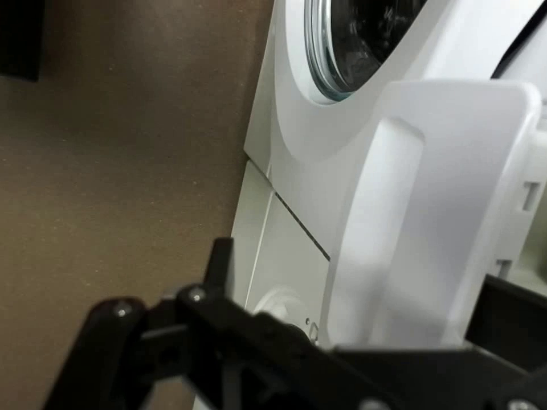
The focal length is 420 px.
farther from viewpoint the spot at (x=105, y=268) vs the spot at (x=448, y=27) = spot at (x=105, y=268)
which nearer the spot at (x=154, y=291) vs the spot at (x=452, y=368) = spot at (x=452, y=368)
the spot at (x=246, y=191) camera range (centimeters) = 76.4
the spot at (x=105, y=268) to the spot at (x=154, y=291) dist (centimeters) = 10.8
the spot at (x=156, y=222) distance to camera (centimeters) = 81.1
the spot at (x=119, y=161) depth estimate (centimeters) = 76.2
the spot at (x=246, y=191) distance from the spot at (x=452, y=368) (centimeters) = 68.2
